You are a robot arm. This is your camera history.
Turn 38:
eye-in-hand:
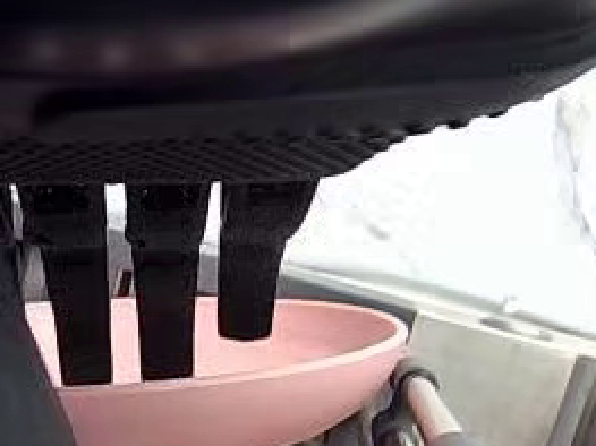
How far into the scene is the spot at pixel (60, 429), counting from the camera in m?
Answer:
Around 0.070 m.
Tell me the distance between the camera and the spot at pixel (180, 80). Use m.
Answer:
Estimated at 0.062 m.
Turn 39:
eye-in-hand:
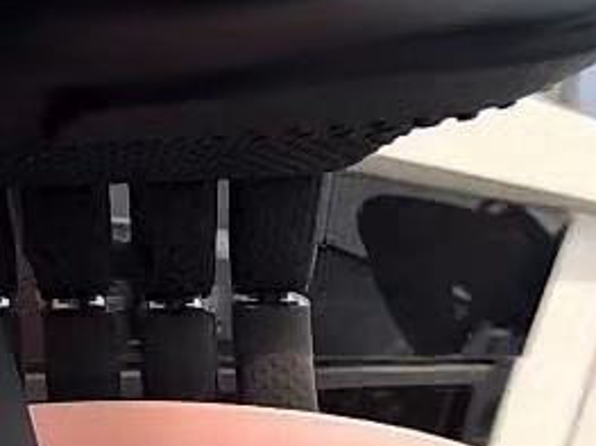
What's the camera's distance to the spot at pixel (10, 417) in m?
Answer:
I'd estimate 0.065 m.
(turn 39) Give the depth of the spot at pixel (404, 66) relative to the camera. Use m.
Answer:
Close to 0.068 m.
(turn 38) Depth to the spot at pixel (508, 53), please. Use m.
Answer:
Maybe 0.068 m.
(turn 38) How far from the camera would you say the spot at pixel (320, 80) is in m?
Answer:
I'd estimate 0.066 m.
